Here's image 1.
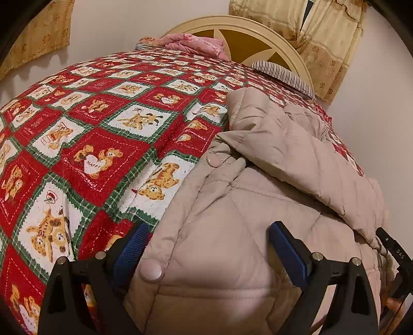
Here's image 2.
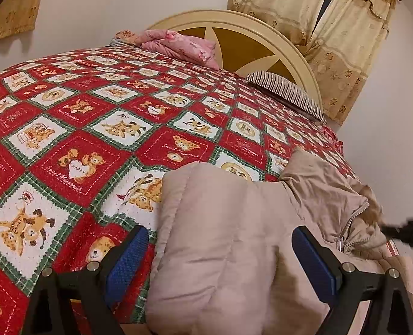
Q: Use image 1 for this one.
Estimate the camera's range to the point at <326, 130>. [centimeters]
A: 28.7
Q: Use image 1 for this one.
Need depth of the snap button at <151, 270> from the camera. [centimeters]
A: 7.3
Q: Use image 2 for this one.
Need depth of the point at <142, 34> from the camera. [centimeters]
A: 96.3
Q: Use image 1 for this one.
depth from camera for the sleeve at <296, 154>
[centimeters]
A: 14.3
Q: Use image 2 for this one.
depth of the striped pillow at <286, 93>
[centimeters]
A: 108.4
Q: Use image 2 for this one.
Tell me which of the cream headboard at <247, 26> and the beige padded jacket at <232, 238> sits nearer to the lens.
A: beige padded jacket
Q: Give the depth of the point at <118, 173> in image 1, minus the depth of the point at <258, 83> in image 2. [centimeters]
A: -94.1
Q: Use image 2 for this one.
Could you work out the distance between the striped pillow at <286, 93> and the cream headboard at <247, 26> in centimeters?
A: 68.7
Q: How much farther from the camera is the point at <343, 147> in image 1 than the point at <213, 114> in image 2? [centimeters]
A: 13.0
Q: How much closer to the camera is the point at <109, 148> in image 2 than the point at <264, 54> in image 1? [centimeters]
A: 95.9
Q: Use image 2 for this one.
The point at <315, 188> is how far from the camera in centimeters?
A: 23.2
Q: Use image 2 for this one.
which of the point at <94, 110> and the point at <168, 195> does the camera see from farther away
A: point at <94, 110>
